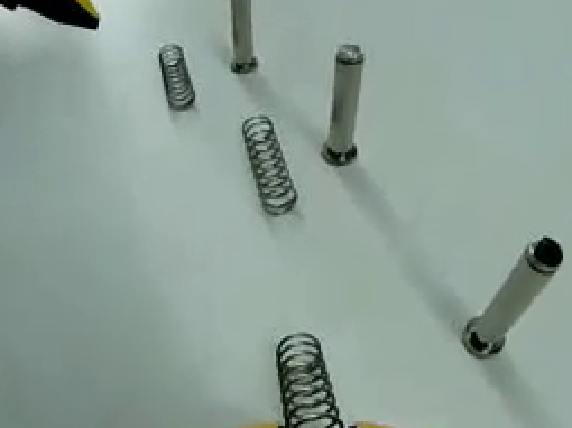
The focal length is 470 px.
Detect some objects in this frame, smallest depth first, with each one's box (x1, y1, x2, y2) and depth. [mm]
metal pin: [462, 238, 563, 359]; 159 mm
metal pin: [323, 45, 366, 166]; 220 mm

